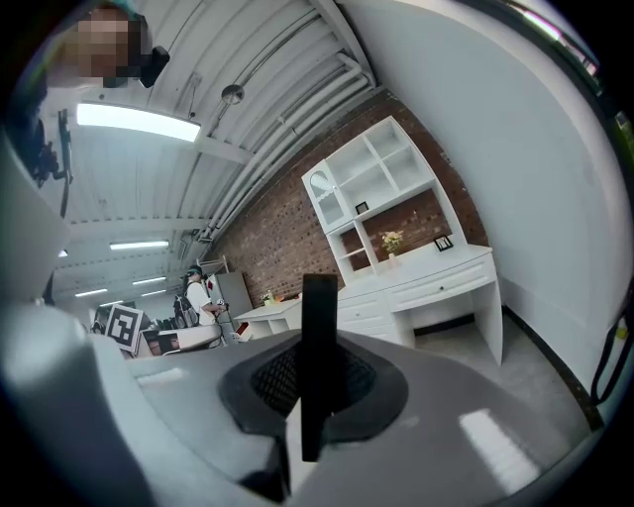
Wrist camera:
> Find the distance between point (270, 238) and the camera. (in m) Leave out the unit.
2.20
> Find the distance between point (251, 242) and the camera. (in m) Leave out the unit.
2.49
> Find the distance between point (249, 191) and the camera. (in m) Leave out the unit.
2.14
